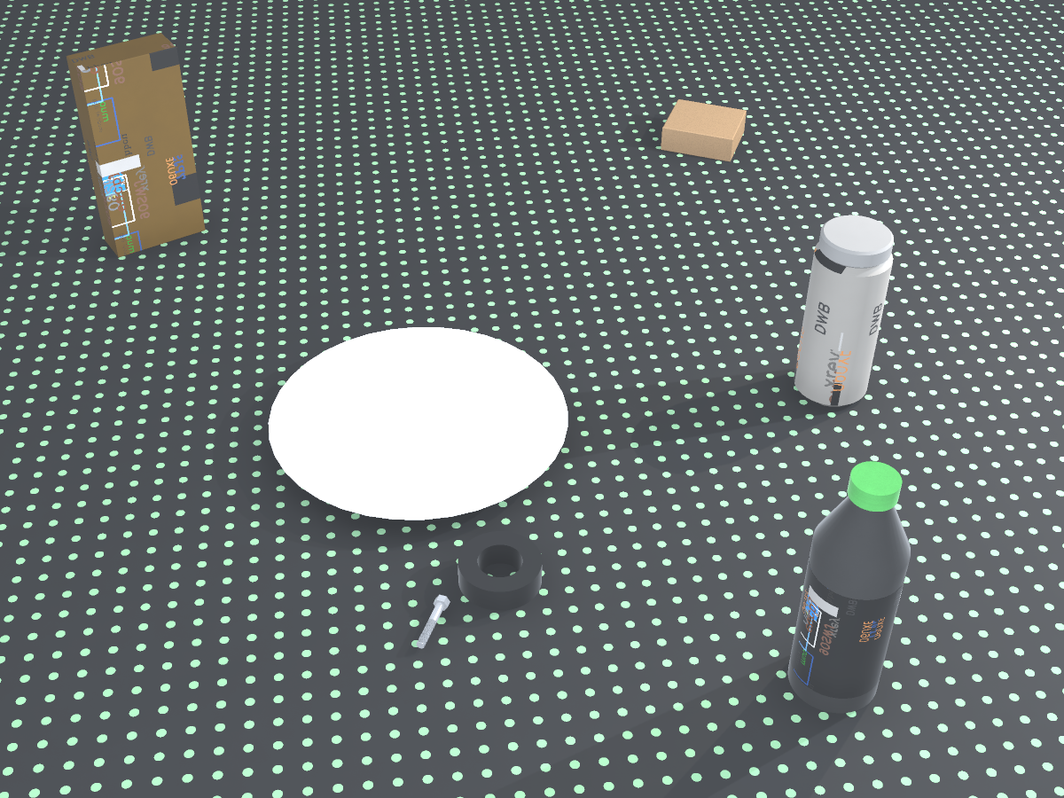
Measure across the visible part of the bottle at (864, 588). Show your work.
Actual size ≈ 5.8 cm
Opposite edges: (805, 577), (900, 596)
Size in the image = √((900 - 805)² + (596 - 577)²) = 97 px
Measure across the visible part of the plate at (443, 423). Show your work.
Actual size ≈ 23.5 cm
Opposite edges: (269, 423), (567, 423)
Size in the image = 567 - 269 = 298 px
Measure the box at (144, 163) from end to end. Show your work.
Actual size ≈ 19.3 cm
Opposite edges: (119, 43), (161, 243)
Size in the image = √((161 - 119)² + (243 - 43)²) = 204 px
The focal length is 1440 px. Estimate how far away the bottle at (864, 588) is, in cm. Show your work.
Distance = focal length × actual size / size in the image = 1440 × 5.8 / 97 = 86.1 cm
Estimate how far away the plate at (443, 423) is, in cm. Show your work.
Distance = focal length × actual size / size in the image = 1440 × 23.5 / 298 = 113.6 cm
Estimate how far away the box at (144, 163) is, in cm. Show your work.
Distance = focal length × actual size / size in the image = 1440 × 19.3 / 204 = 136.2 cm
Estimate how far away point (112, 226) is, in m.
1.32
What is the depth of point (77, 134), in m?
1.52
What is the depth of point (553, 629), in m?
1.00
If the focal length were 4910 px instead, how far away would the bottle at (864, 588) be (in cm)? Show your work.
Distance = focal length × actual size / size in the image = 4910 × 5.8 / 97 = 293.6 cm
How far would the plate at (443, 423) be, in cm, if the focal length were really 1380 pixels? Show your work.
Distance = focal length × actual size / size in the image = 1380 × 23.5 / 298 = 108.8 cm
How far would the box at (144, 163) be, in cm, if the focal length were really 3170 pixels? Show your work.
Distance = focal length × actual size / size in the image = 3170 × 19.3 / 204 = 299.9 cm
